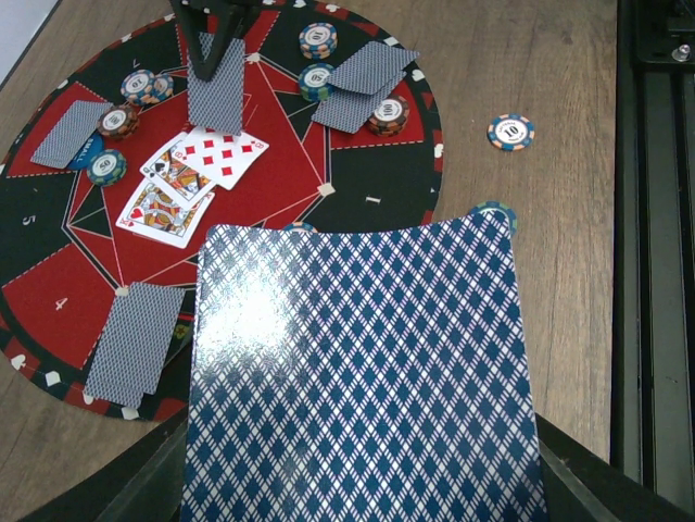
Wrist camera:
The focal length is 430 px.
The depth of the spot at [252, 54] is 478 millimetres.
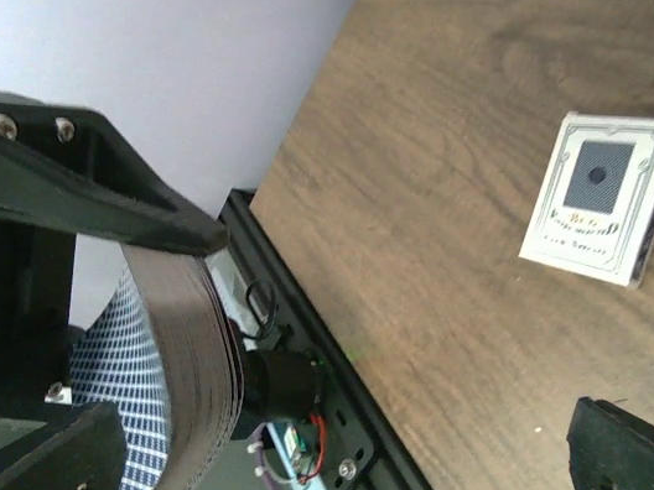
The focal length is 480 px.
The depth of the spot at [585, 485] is 87 millimetres.
